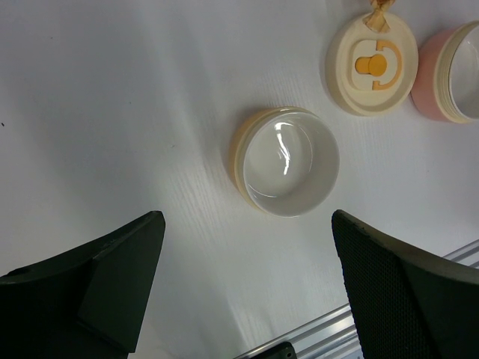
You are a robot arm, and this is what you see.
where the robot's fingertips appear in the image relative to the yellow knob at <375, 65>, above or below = Below
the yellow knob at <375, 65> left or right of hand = Right
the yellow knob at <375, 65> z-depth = 336 millimetres
